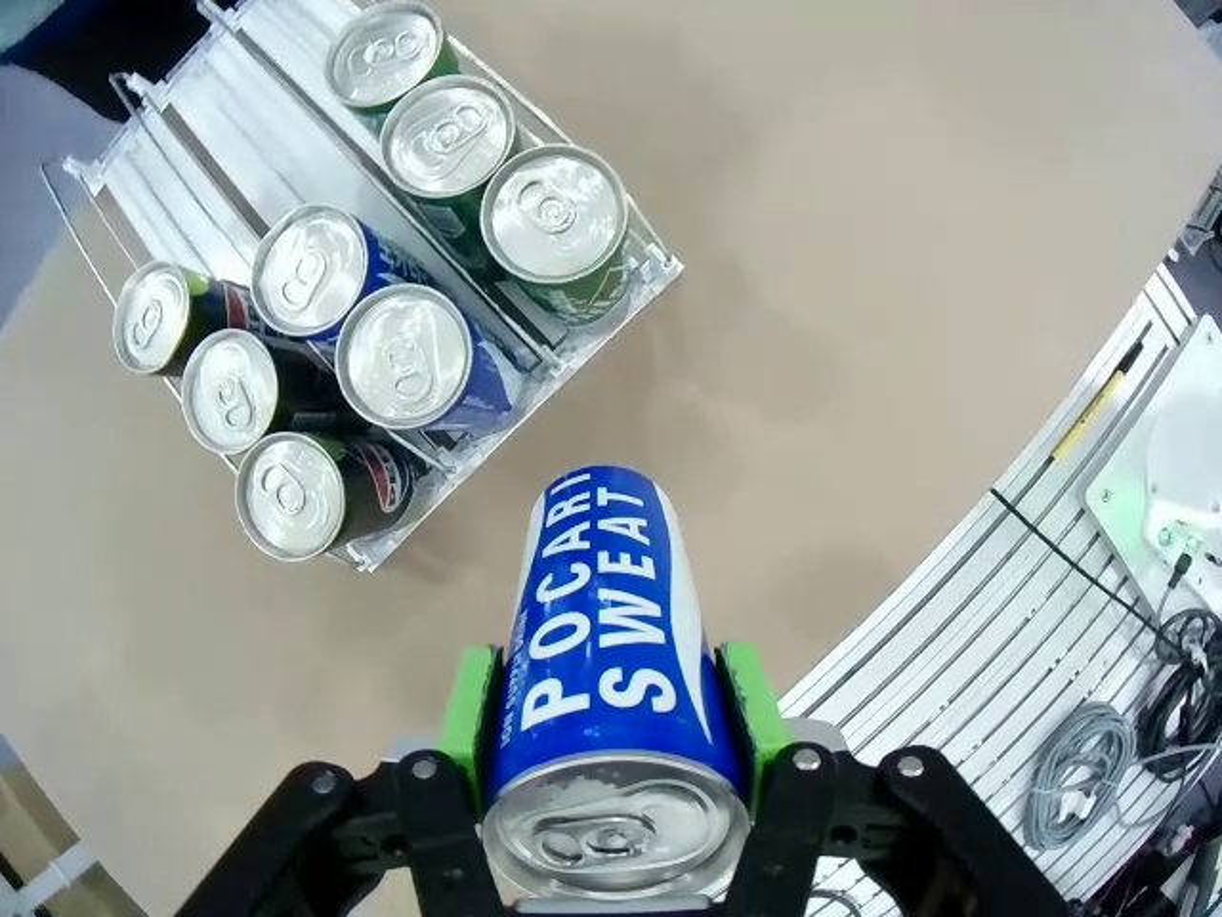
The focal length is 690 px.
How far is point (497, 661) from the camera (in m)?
0.144
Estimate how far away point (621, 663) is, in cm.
12.4
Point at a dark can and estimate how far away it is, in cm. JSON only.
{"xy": [316, 491], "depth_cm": 25.7}
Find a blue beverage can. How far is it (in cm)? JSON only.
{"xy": [319, 258], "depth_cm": 23.6}
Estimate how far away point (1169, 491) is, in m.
0.462
